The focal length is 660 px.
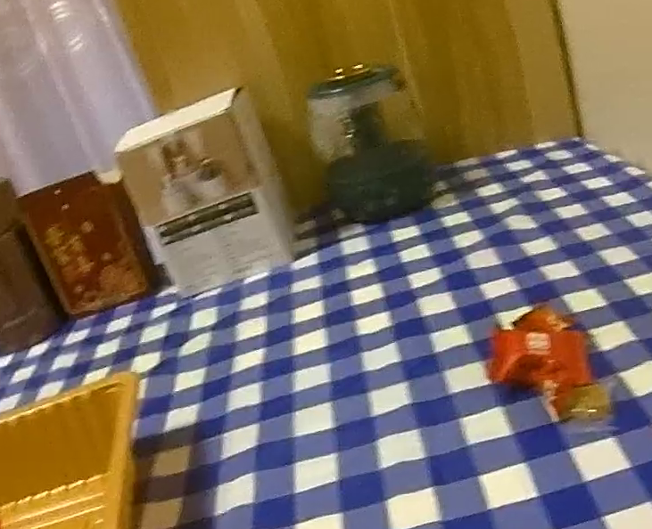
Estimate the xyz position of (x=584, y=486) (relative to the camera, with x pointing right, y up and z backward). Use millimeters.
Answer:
(139, -113, -322)

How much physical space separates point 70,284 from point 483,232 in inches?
18.44

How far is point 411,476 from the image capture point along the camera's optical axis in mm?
372

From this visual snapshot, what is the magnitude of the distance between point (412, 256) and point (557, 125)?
0.347 meters

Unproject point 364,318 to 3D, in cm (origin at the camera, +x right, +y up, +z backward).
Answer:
(3.2, -4.5, -56.3)

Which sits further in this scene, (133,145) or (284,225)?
(284,225)

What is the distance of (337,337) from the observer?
546mm

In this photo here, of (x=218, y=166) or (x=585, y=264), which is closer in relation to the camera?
(x=585, y=264)

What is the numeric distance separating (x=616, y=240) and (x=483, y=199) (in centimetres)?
19.1

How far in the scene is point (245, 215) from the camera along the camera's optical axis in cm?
69.3

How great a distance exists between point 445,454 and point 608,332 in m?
0.158

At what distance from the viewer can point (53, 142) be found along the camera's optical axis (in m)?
1.621

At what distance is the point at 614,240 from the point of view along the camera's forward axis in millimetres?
557

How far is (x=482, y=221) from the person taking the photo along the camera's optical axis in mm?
675

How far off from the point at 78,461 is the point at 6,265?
35.2 cm

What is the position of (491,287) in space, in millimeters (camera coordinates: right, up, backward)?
(137, -16, -546)

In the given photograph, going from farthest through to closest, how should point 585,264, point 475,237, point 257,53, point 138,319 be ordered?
point 257,53 → point 138,319 → point 475,237 → point 585,264

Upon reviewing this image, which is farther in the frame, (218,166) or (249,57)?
(249,57)

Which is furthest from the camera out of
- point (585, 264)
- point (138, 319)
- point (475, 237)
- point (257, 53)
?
point (257, 53)

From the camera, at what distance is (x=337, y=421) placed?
44.1cm

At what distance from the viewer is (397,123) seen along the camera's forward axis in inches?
28.22

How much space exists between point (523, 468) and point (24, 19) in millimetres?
1619

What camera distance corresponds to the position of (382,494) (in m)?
0.363
